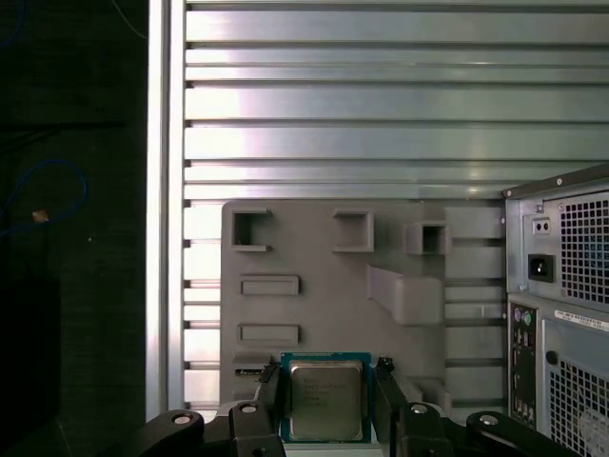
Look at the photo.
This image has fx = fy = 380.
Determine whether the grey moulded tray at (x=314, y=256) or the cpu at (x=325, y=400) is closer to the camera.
It's the cpu.
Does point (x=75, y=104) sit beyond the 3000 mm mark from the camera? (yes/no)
no
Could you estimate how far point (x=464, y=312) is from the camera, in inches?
About 14.7 in from the camera.
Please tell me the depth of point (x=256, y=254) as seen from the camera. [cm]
36.7 cm or so.
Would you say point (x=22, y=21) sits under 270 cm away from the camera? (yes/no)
yes
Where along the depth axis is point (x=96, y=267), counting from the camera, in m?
Looks like 1.210 m.
